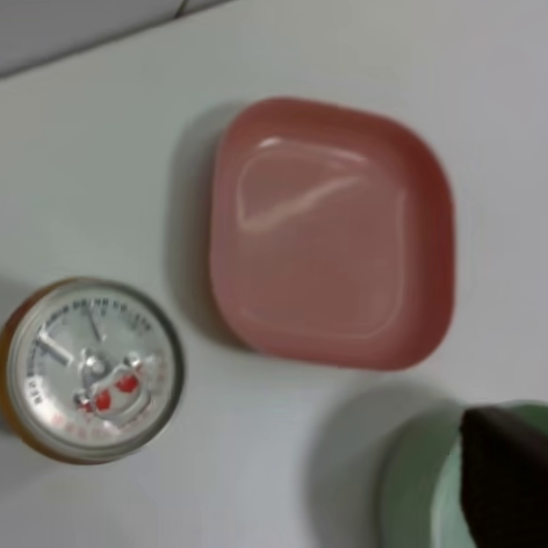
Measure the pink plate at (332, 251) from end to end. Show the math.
Actual size ≈ 12.8 cm
Edges: (319, 361), (349, 110)
Size in pixels = √((349 - 319)² + (361 - 110)²) = 253 px
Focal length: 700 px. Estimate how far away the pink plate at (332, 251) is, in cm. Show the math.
Depth = focal length × actual size / size in pixels = 700 × 12.8 / 253 = 35.4 cm
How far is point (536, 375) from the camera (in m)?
0.394
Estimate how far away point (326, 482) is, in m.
0.339
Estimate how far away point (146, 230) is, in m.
0.330
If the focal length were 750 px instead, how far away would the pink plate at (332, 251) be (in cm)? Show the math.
Depth = focal length × actual size / size in pixels = 750 × 12.8 / 253 = 37.9 cm
